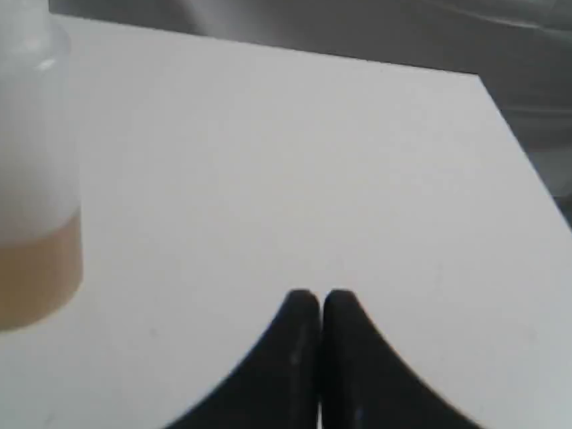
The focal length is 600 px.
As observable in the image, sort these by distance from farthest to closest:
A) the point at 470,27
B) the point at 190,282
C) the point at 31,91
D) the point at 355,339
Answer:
the point at 470,27, the point at 190,282, the point at 31,91, the point at 355,339

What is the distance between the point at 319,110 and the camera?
59.4 cm

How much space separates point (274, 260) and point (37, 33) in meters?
0.212

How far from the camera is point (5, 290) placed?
32.3cm

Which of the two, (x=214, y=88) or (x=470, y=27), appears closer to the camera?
(x=214, y=88)

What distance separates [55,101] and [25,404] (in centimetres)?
15.0

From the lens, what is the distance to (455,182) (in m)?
0.537

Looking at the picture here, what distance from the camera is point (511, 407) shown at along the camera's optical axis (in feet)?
1.155

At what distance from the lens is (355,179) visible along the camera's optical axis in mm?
511

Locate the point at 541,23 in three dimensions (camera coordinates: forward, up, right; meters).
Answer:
(1.148, 0.375, 0.500)

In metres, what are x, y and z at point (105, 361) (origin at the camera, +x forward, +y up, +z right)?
(0.332, -0.080, -0.097)

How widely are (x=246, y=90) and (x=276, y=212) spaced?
7.37 inches

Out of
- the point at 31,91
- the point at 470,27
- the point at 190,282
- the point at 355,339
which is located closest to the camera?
the point at 355,339

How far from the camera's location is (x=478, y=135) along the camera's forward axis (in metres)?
0.617

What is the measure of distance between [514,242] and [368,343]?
0.427 m

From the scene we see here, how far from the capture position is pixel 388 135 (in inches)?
22.94

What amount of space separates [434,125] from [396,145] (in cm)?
7.4

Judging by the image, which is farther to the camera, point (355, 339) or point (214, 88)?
point (214, 88)

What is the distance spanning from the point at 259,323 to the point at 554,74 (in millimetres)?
1091

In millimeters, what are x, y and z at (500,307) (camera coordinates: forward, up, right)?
(418, -66, 151)

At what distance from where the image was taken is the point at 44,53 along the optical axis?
268 mm

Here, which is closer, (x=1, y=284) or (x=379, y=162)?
(x=1, y=284)

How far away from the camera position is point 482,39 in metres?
1.176
